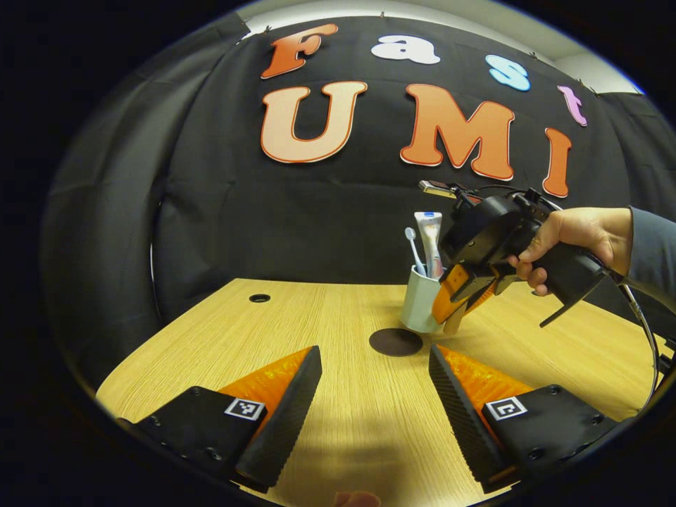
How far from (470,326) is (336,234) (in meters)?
0.453

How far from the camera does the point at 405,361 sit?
1.101ft

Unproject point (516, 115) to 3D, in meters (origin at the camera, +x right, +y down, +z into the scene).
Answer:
(0.566, -0.551, 0.435)

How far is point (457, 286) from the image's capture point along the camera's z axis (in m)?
0.257

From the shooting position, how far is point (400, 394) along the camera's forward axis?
0.255m

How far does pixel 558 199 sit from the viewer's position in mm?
499

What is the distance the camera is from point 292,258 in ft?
2.248

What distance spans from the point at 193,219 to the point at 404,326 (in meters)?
0.740

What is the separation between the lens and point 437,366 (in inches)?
4.63

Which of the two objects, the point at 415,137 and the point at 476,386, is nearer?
the point at 476,386

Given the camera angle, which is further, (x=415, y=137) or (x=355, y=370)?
(x=415, y=137)

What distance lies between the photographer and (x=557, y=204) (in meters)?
0.507

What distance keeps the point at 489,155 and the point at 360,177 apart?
1.340 ft

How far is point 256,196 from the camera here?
24.94 inches

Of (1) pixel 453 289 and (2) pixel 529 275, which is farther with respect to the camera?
(1) pixel 453 289

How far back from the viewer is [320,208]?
62.7cm

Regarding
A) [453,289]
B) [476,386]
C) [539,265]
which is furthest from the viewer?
[453,289]

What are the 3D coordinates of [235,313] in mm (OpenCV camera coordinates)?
(-262, 165, 506)

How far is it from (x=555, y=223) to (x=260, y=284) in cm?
73.6

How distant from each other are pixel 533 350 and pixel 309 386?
17.98 inches

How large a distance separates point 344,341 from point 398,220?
1.313 feet

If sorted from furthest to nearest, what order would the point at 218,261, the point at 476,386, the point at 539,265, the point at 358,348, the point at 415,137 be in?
the point at 218,261 → the point at 415,137 → the point at 358,348 → the point at 539,265 → the point at 476,386

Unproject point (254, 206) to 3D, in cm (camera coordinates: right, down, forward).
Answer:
(-25.8, -16.0, 64.3)
